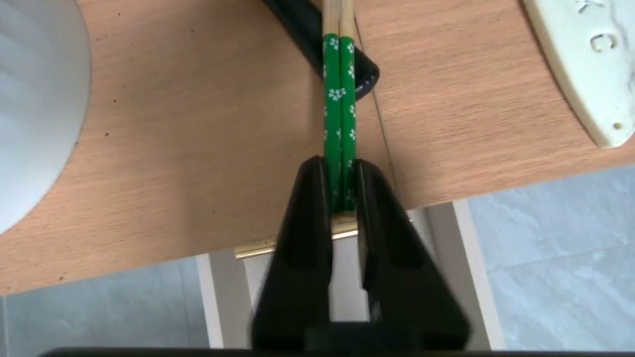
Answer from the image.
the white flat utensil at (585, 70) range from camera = 0.133 m
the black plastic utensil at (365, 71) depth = 0.143 m
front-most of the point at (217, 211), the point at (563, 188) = the point at (217, 211)
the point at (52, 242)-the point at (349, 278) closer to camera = the point at (52, 242)
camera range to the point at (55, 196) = 0.159 m
